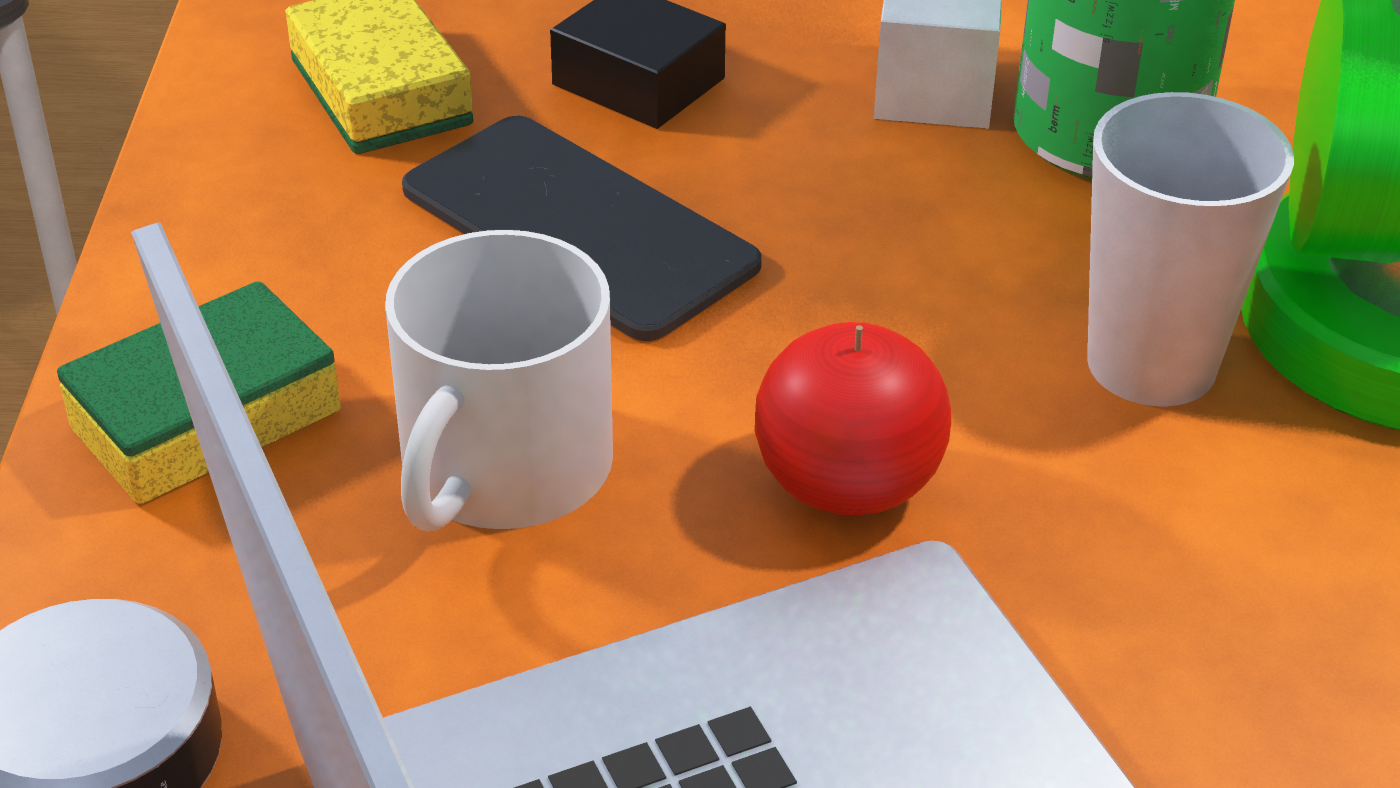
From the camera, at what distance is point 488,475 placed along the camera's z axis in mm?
802

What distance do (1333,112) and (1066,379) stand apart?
5.95 inches

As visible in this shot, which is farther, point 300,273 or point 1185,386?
point 300,273

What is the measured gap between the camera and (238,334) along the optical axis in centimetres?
85.5

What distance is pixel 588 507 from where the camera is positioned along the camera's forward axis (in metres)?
0.83

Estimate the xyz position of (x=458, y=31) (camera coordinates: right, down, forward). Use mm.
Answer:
(-118, -178, 1080)

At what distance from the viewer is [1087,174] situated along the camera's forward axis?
3.229 ft

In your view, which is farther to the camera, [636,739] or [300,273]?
[300,273]

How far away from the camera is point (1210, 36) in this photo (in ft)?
3.10

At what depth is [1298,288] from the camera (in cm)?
87.8

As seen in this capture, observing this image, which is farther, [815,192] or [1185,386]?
[815,192]

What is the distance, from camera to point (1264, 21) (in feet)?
3.59

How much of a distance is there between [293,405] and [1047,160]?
1.187 ft

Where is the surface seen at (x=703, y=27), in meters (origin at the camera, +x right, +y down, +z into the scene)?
(0.002, -0.171, 1.026)

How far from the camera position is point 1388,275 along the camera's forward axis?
858 mm

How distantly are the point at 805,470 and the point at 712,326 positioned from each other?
0.13 metres

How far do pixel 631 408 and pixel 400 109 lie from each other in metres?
0.21
